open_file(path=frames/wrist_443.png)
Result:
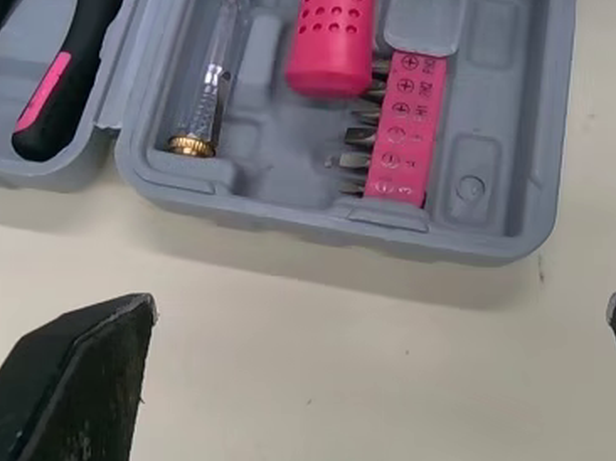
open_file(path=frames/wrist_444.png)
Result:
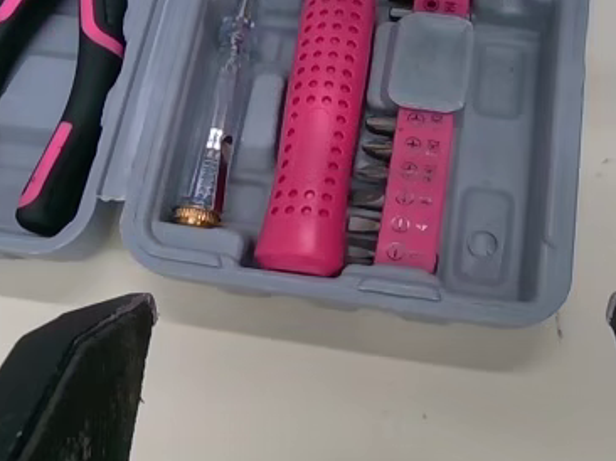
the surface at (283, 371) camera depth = 180mm
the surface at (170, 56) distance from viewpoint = 192mm
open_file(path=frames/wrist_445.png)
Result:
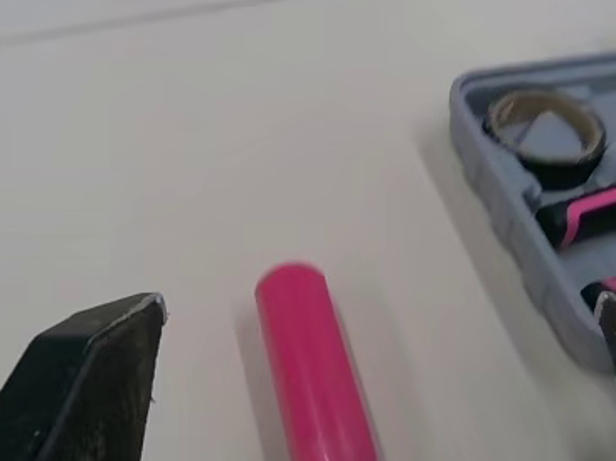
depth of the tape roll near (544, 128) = 231mm
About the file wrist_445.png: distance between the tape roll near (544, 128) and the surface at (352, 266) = 87mm
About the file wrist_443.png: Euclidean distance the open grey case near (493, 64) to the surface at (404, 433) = 112mm
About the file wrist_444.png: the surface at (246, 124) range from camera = 193mm
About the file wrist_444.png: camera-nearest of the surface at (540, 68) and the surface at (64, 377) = The surface at (64, 377)
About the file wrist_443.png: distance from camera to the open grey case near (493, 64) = 200mm
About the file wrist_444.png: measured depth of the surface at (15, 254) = 179mm
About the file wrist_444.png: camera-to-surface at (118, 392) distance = 84mm
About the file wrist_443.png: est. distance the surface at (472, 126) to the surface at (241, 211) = 74mm
